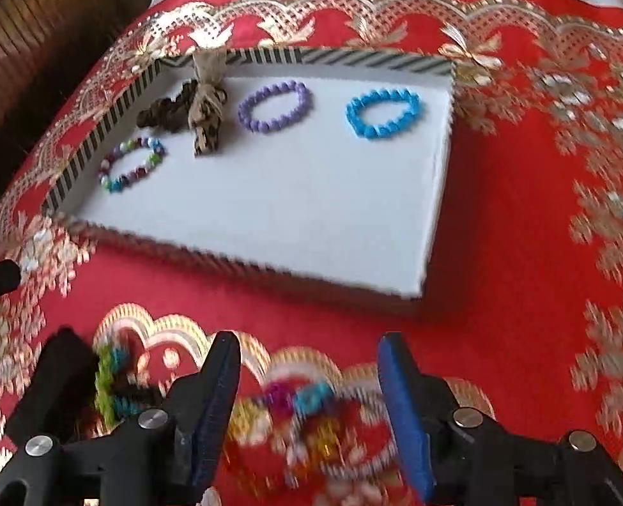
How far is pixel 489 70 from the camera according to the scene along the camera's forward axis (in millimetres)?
336

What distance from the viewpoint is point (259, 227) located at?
0.941 ft

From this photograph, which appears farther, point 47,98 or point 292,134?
point 47,98

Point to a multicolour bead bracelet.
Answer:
(131, 165)

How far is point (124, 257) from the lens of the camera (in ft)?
0.981

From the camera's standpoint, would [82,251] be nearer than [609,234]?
No

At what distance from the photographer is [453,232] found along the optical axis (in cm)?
25.6

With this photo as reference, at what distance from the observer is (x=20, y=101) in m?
0.495

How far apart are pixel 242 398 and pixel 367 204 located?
15.7 centimetres

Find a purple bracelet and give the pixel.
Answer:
(275, 105)

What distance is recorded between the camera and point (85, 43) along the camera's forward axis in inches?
23.37

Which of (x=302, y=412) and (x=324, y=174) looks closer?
(x=302, y=412)

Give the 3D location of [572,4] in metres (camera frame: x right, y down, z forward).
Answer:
(0.323, -0.302, 0.332)

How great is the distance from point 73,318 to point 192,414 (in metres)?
0.261

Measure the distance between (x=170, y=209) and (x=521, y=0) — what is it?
0.447 meters

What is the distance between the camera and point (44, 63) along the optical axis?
51.9cm

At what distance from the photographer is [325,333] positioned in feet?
0.782

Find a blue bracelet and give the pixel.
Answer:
(384,114)

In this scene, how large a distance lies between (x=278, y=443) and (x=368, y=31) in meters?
0.409

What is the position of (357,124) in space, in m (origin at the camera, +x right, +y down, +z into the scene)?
(0.038, -0.105, 0.312)
